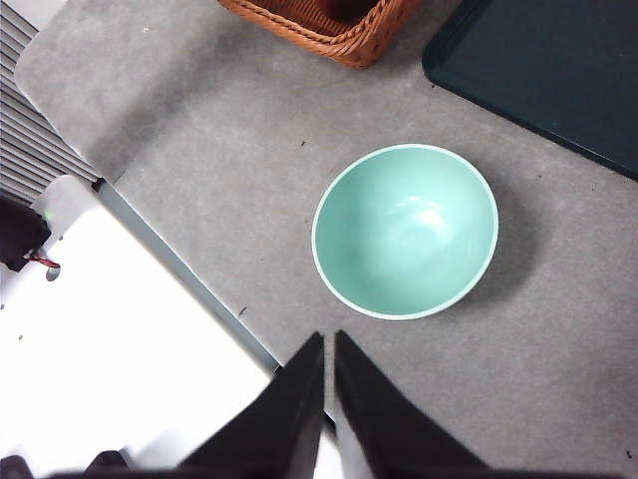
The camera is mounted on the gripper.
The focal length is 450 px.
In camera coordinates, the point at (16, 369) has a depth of 44cm.
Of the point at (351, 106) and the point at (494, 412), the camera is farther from the point at (351, 106).
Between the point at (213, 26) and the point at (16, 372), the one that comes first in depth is the point at (16, 372).
